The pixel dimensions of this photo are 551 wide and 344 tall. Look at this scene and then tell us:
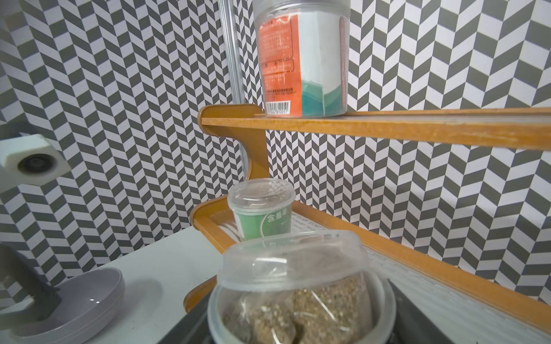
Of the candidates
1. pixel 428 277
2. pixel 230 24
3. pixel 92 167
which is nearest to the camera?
pixel 428 277

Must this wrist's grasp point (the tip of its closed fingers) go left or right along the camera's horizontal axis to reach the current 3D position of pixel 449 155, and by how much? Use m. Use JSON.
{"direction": "right", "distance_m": 0.280}

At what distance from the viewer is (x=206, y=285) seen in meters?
0.350

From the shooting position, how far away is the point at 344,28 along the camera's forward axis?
0.153 metres

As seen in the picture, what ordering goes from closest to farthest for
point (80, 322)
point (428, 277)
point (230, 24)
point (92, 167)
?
point (428, 277) → point (80, 322) → point (92, 167) → point (230, 24)

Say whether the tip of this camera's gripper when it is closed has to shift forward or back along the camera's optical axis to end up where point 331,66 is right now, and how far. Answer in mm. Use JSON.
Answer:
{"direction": "forward", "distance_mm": 57}

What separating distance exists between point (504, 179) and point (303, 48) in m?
0.362

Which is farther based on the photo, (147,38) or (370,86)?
(147,38)

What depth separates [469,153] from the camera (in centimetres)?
31.3

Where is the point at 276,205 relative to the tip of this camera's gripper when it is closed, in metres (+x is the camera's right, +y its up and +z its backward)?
(-0.011, 0.023, -0.120)

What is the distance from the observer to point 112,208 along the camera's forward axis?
49.9cm

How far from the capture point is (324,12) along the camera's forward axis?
141mm

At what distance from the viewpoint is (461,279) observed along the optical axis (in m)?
0.165

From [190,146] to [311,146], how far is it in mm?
381

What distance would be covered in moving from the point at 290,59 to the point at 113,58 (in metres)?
0.531

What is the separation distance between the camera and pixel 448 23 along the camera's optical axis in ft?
0.953

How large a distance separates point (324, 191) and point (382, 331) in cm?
48.1

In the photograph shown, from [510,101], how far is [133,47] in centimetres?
73.8

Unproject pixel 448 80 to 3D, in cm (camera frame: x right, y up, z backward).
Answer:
(25.8, 14.7, -30.7)

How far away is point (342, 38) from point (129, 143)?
57.0 cm

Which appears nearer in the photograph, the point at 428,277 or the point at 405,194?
the point at 428,277

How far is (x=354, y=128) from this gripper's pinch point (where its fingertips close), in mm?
89

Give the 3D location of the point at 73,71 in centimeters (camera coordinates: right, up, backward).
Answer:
(-45.1, 21.2, -40.7)

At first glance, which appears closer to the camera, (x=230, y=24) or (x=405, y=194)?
(x=405, y=194)

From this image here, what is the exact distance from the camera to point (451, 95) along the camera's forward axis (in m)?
0.309

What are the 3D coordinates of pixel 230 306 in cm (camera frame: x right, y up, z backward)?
(-2.2, -4.7, -7.6)

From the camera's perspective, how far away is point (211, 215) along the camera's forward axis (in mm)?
305
